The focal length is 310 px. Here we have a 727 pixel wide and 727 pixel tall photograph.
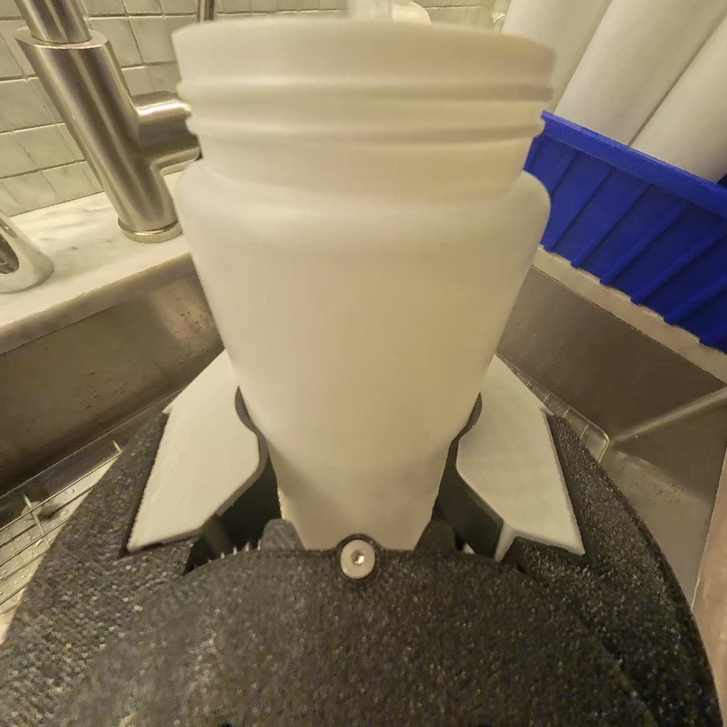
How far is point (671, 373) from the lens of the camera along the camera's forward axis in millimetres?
307

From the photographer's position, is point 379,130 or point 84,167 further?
point 84,167

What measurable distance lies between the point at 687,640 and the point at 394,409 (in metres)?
0.06

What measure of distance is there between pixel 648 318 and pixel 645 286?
0.03 meters

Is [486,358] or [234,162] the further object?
[486,358]

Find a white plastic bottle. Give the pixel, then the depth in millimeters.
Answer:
(360,275), 41 millimeters

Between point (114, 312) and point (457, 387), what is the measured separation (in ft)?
0.98

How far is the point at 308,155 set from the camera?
0.04 m

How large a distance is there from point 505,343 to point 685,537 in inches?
10.41

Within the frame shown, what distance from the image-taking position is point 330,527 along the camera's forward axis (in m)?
0.09

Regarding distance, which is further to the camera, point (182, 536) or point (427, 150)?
point (182, 536)

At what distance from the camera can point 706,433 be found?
11.26 inches

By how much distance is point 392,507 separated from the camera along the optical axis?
8.6 centimetres

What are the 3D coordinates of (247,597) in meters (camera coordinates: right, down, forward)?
(-0.018, 0.036, 0.047)

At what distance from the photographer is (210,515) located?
0.06 metres

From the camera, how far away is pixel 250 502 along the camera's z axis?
6.7 centimetres

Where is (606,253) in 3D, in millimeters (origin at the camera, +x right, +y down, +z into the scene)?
(234, -106, 294)

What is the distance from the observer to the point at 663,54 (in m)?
0.22
